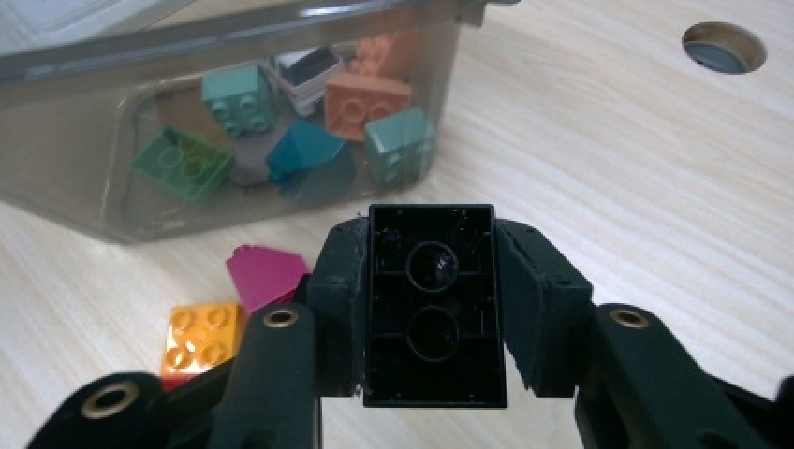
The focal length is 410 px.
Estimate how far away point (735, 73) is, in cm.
26.8
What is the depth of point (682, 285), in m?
0.20
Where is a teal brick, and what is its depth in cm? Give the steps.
Location: (235, 92)
Edges: (208, 108), (272, 95)
Size in pixels = √((272 − 208)² + (108 − 95)²) = 65 px
Actual size ≈ 2.2 cm
Distance from the camera = focal length × actual size ÷ size in pixels = 410 × 2.2 ÷ 65 = 13.9 cm
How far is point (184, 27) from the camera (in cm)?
10.8
